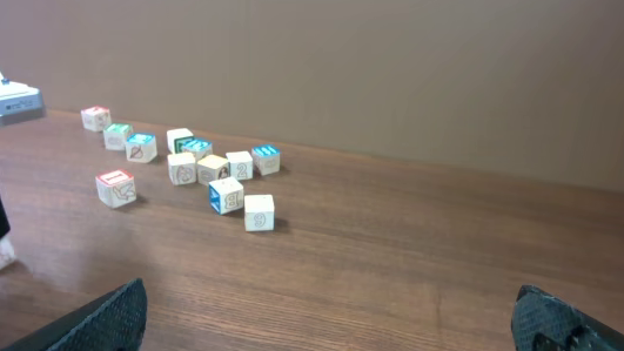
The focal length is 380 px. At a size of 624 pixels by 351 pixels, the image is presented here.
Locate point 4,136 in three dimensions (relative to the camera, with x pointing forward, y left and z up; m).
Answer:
(0.575, 0.451, 0.057)

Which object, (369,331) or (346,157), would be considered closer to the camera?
(369,331)

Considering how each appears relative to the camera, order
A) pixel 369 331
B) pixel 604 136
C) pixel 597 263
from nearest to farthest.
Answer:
pixel 369 331 < pixel 597 263 < pixel 604 136

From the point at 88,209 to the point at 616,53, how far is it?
0.707m

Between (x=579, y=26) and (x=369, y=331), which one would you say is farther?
(x=579, y=26)

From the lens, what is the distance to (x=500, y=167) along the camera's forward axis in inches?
23.84

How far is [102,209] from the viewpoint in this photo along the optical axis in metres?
0.435

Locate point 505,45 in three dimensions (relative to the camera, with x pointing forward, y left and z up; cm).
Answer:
(52.4, -27.7, 18.6)

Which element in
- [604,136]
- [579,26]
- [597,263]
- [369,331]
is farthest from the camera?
[604,136]

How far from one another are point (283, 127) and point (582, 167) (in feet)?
1.590

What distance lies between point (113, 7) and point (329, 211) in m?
0.469

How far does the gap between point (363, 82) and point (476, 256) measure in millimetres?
306

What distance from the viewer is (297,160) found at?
588 mm

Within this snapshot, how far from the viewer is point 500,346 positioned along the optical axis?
0.308 metres

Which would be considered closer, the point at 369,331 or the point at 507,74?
the point at 369,331

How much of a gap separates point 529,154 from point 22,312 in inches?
25.66

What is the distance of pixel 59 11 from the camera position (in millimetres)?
614

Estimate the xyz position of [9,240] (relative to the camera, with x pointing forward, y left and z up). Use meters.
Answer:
(0.381, 0.291, -0.062)

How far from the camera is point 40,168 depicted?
50.5cm

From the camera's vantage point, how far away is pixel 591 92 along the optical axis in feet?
1.740

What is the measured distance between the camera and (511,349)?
30.6 cm

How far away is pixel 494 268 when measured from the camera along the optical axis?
39.5 cm

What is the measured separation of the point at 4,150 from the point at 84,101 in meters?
0.174
